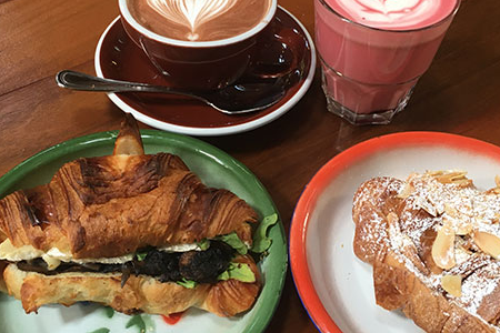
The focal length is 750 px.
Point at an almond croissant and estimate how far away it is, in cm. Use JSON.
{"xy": [495, 274], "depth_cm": 36.1}
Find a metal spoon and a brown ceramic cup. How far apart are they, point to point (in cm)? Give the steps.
Metal spoon: at (213, 99), depth ≈ 47.1 cm
Brown ceramic cup: at (199, 52), depth ≈ 45.0 cm
Difference across the image ≈ 2.7 cm
Depth difference = 47.1 - 45.0 = 2.1 cm
Distance = sqrt(difference across the image^2 + depth difference^2) = sqrt(2.7^2 + 2.1^2) = 3.4 cm
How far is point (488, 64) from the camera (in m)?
0.53
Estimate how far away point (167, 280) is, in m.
0.39
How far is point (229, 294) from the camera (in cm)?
38.2
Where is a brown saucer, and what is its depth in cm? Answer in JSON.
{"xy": [197, 113], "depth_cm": 46.4}
